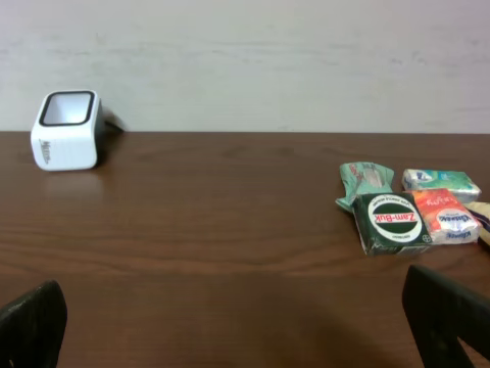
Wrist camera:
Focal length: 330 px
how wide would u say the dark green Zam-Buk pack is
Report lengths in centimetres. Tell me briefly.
Around 6.3 centimeters, I'd say.
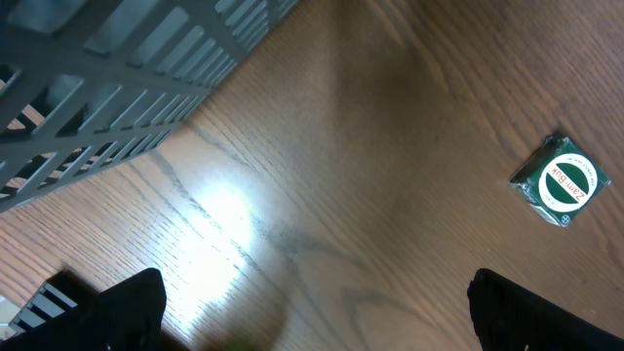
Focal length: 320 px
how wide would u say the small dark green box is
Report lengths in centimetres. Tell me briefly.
Around 6.7 centimeters, I'd say.
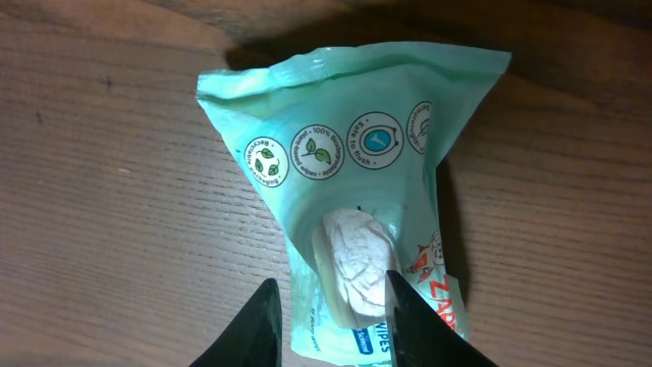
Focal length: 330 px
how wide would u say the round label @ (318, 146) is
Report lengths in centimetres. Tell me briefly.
Around 1.4 centimeters, I'd say.
